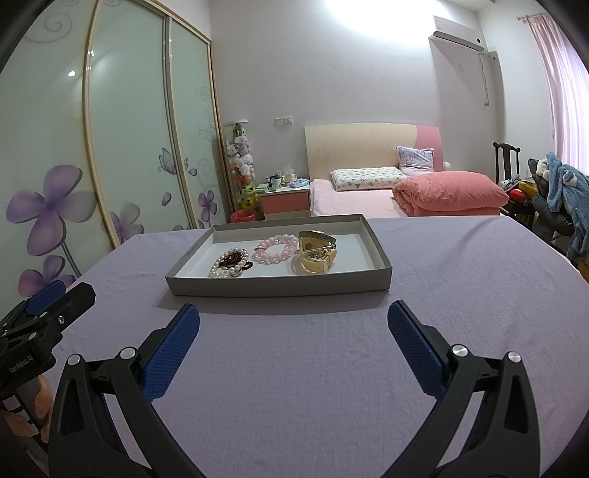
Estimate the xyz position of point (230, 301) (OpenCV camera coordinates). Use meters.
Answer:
(-0.088, 0.086, 0.297)

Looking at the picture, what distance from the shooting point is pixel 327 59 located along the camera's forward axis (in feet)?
5.734

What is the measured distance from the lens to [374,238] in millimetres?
356

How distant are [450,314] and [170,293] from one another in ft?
1.325

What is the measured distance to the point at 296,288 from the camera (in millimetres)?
284

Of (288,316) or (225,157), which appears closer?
(288,316)

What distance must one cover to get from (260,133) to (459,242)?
2192 mm

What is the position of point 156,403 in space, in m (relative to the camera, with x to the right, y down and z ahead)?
(-0.137, 0.164, 0.148)

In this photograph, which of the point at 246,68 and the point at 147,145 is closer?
the point at 147,145

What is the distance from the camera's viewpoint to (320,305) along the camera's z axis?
27.4cm

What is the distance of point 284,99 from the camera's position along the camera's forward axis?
197.6 centimetres

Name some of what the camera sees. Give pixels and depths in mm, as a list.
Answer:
- tray (280,285): 285 mm
- table (331,368): 189 mm

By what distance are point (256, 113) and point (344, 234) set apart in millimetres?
2109

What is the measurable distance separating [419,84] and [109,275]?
282.2 cm

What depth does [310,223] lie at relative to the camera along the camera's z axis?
466mm

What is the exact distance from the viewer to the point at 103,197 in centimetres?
74.4

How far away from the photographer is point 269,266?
14.55 inches

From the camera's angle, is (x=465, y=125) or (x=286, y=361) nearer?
(x=286, y=361)
